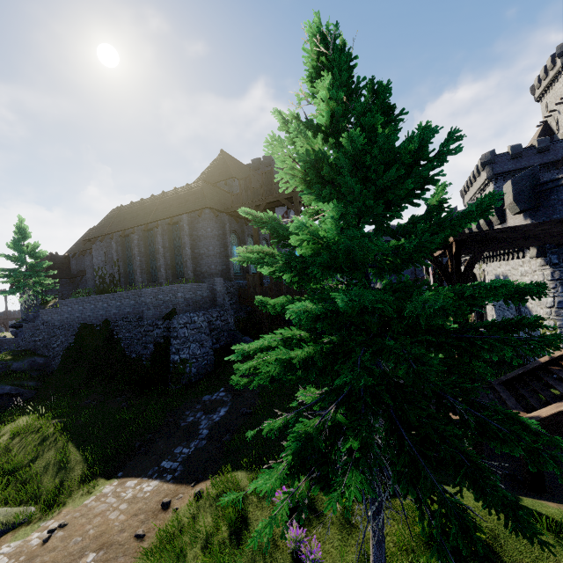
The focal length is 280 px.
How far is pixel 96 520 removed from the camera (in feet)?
28.9

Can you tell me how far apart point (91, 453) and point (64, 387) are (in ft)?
32.3

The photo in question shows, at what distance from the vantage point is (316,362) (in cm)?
396

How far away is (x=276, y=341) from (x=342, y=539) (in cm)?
585

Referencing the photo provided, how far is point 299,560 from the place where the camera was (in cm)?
645

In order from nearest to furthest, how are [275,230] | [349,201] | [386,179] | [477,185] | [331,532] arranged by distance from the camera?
1. [386,179]
2. [349,201]
3. [275,230]
4. [331,532]
5. [477,185]

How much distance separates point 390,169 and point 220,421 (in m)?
12.0

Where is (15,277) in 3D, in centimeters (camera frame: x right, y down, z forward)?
(-2462, -37, 2605)

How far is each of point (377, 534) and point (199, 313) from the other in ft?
49.1

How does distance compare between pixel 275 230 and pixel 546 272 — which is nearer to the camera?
pixel 275 230

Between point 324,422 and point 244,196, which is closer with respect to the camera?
point 324,422

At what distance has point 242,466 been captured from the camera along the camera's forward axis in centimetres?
934

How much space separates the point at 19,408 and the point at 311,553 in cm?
2385

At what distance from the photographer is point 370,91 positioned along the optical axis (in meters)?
5.02

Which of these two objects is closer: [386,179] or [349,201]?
[386,179]

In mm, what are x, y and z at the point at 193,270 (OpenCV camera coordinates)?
(-7200, -905, 23156)

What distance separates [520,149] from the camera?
132 ft

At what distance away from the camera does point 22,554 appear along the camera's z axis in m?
8.09

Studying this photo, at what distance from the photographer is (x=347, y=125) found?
480 cm

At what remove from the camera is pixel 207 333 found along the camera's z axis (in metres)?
17.9

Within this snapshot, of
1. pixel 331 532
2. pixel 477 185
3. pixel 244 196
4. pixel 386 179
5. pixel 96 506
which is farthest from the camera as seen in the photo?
pixel 477 185

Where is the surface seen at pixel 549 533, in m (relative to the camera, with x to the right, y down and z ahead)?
(5.50, 5.18, 5.78)

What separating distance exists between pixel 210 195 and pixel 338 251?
2246cm
